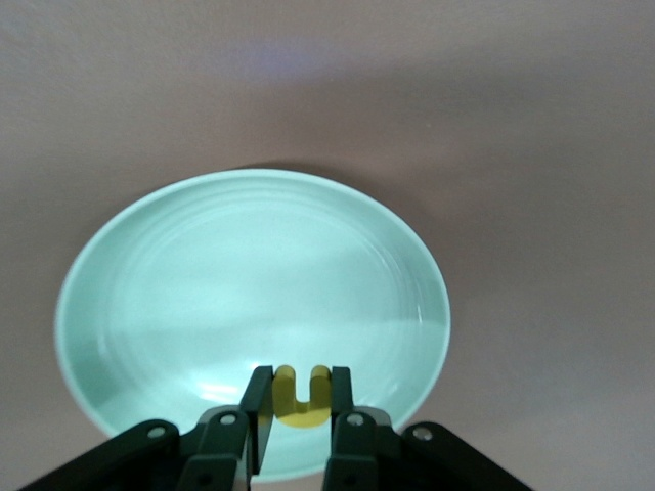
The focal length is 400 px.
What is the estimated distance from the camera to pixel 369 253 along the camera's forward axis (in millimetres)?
209

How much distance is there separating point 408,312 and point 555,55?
0.145m

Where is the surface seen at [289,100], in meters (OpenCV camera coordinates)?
(-0.018, -0.066, 0.178)

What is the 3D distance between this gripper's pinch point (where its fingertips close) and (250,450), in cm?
4.5

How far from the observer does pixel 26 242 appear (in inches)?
7.49

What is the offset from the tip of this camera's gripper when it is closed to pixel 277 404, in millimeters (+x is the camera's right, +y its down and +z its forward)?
(-9, 0, -13)

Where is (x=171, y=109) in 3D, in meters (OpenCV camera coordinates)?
(-0.070, -0.060, 0.173)

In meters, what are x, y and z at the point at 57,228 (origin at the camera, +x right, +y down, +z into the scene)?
(-0.131, -0.009, 0.189)

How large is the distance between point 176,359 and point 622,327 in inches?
11.19

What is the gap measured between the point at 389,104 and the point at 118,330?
179mm

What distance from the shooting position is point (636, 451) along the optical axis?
319 millimetres

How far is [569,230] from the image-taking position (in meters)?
0.225

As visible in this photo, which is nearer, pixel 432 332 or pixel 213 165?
pixel 213 165

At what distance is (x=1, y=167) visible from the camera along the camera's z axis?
0.175 meters

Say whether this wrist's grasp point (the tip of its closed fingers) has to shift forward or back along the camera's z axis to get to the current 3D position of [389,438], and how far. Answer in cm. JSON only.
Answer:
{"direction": "back", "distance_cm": 4.8}

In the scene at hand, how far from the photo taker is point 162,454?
104 mm

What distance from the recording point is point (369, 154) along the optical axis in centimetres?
19.3

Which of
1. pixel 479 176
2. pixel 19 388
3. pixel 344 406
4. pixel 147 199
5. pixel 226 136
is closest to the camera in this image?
pixel 344 406

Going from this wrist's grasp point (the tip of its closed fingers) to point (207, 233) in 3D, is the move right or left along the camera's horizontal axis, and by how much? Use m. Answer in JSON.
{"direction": "left", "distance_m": 0.050}

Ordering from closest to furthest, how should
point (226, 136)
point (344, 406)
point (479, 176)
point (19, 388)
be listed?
point (344, 406)
point (226, 136)
point (479, 176)
point (19, 388)

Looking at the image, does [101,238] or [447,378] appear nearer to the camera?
[101,238]

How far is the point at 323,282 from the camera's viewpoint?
0.705 feet

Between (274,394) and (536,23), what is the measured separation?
0.642 feet

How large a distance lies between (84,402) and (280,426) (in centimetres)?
11.3

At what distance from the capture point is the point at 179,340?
21.8 cm

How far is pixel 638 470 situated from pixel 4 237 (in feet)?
1.567

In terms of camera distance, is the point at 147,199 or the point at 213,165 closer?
the point at 147,199
